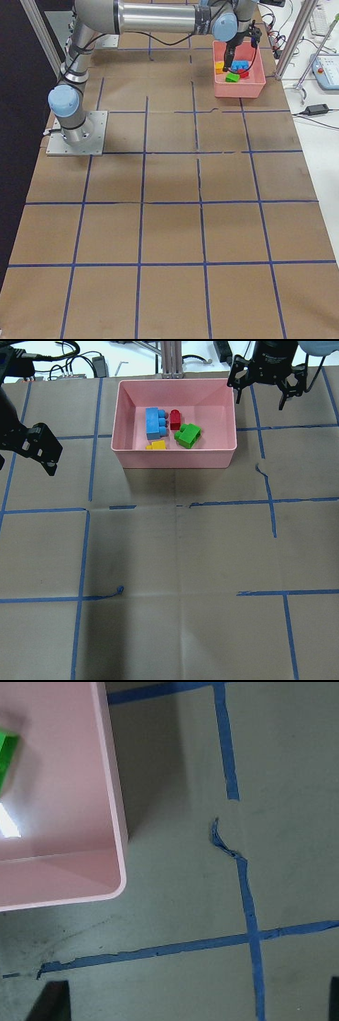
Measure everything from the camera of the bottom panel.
Along the camera's viewing axis, pixel (241, 838) is 15.2 inches out.
The camera is separated from pixel (147, 1015) by 17.2 inches.
Pixel (286, 768) and pixel (35, 989) differ in depth, and the closer of them is pixel (286, 768).
Along the camera's viewing axis, pixel (6, 827) is 15.2 inches out.
The distance separating pixel (147, 1015) and pixel (286, 768) is roughly 11.0 inches.
From the lens, pixel (19, 975) is about 16.8 inches away.
